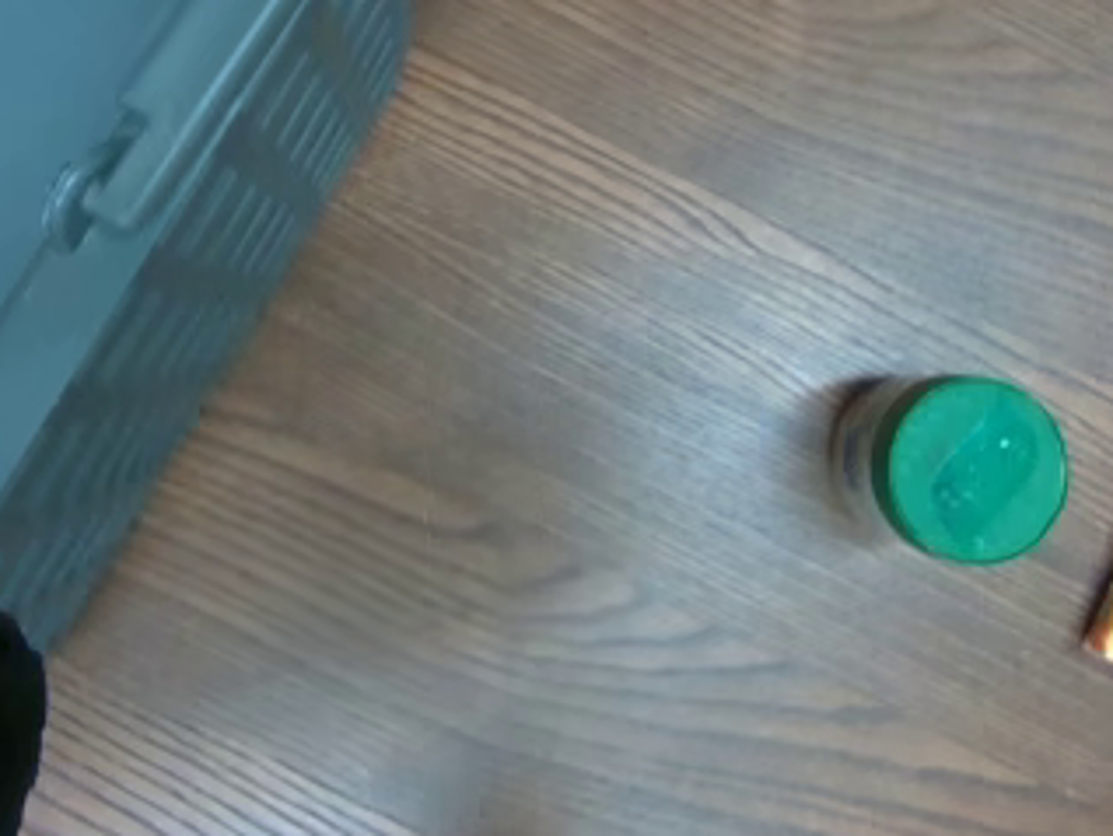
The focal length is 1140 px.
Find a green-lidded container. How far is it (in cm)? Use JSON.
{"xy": [946, 442], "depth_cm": 39.5}
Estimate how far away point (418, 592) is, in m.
0.458
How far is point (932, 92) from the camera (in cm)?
49.7
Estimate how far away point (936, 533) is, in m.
0.393
